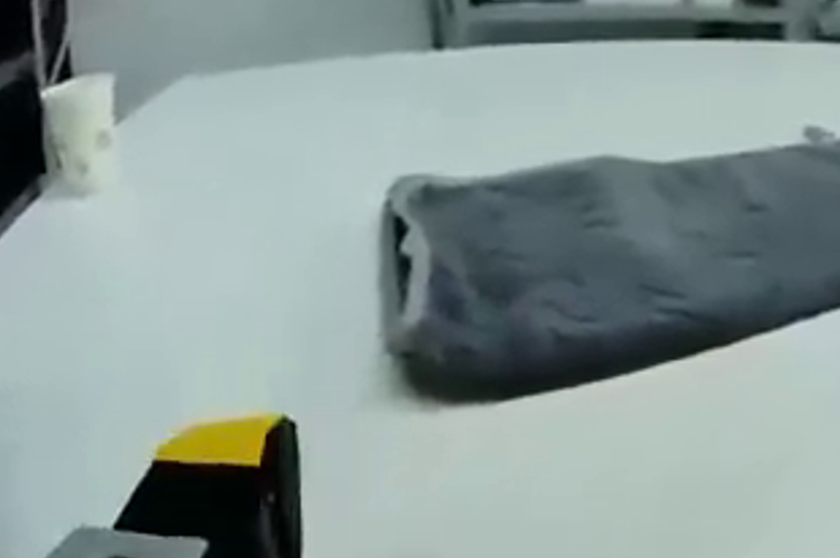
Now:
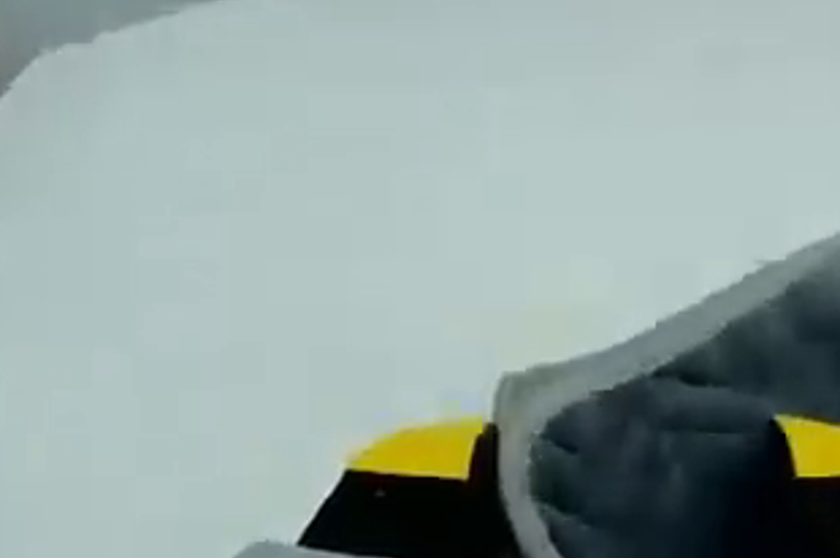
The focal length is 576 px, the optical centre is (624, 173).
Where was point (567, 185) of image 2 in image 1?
[500, 146]
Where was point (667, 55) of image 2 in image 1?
[603, 100]
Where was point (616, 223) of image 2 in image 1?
[514, 158]
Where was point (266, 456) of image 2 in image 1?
[325, 207]
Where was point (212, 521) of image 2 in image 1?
[293, 221]
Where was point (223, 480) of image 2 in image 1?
[303, 213]
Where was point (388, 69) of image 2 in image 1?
[428, 101]
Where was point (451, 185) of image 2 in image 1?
[442, 144]
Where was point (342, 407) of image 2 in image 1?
[363, 197]
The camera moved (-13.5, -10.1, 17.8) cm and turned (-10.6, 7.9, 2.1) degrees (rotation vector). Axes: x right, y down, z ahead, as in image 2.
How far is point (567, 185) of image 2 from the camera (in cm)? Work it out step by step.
Same point in image 1: (500, 146)
Lens distortion: small
Without the rotation = (500, 146) rotated by (10.6, -7.9, -2.1) degrees = (406, 40)
Shift in x = 406 - 567 = -161 px
Pixels from centre = 406 - 624 = -218 px
Depth = (focal length · move right - pixels from centre · move ahead) / shift = (576 · (-13.5) - (-218) · 17.8) / (-161) = (-7776 - (-3880.4)) / (-161) = -3895.6 / (-161) = 24.2 cm
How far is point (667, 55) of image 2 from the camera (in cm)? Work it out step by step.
Same point in image 1: (603, 100)
Lens distortion: small
Without the rotation = (603, 100) rotated by (10.6, -7.9, -2.1) degrees = (515, -12)
Shift in x = 515 - 667 = -152 px
Pixels from centre = 515 - 624 = -109 px
Depth = (focal length · move right - pixels from centre · move ahead) / shift = (576 · (-13.5) - (-109) · 17.8) / (-152) = (-7776 - (-1940.2)) / (-152) = -5835.8 / (-152) = 38.4 cm
